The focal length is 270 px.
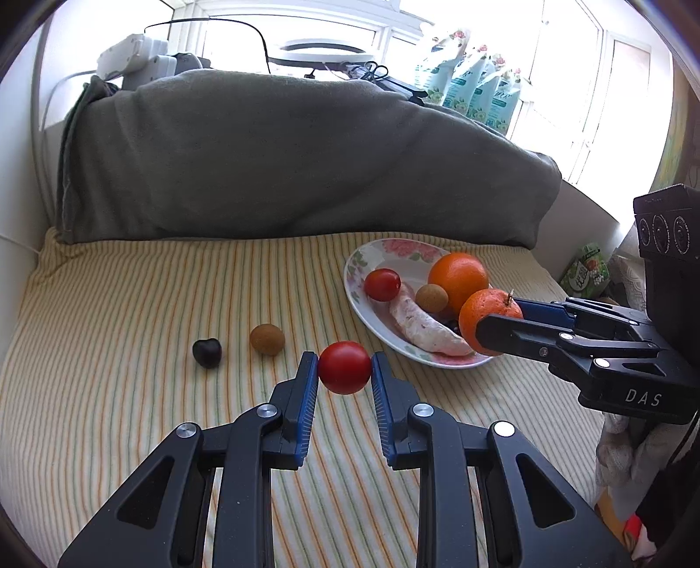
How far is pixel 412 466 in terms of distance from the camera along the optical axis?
0.066 metres

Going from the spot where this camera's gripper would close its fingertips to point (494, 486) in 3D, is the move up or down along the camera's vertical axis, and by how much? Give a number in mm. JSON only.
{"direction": "down", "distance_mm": 19}

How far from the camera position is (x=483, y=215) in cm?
38.0

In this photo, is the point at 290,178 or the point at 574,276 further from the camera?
the point at 574,276

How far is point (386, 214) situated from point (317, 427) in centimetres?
27.1

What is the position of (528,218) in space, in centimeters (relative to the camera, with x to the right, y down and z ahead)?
(34.4, -13.5, 40.6)

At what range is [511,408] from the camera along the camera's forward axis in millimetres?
195

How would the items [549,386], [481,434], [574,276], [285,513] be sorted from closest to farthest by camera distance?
[481,434]
[285,513]
[549,386]
[574,276]

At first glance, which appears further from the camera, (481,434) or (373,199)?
(373,199)

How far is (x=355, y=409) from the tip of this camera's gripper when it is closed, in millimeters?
75

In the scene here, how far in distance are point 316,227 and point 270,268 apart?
8.4 cm

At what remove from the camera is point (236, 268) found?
265mm

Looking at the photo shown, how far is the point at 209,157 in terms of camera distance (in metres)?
0.220

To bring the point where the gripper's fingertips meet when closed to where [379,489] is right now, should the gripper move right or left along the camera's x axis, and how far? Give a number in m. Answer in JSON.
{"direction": "right", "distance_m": 0.023}

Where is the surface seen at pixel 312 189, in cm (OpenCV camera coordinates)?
(-3.6, -11.1, 28.2)

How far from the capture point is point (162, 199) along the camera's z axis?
0.236 meters

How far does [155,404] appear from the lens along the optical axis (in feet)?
0.481

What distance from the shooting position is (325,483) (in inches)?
5.38

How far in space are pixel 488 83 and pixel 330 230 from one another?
1.585 feet

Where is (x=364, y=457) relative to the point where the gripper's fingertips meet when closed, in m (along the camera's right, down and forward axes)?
(0.013, 0.077, 0.024)

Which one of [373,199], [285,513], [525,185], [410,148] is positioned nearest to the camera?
[285,513]

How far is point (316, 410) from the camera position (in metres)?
0.178

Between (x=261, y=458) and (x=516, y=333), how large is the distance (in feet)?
0.395

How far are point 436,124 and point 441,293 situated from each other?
21.1 cm

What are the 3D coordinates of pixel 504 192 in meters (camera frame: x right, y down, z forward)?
(0.257, -0.157, 0.358)

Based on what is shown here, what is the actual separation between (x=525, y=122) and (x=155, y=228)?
5.405ft
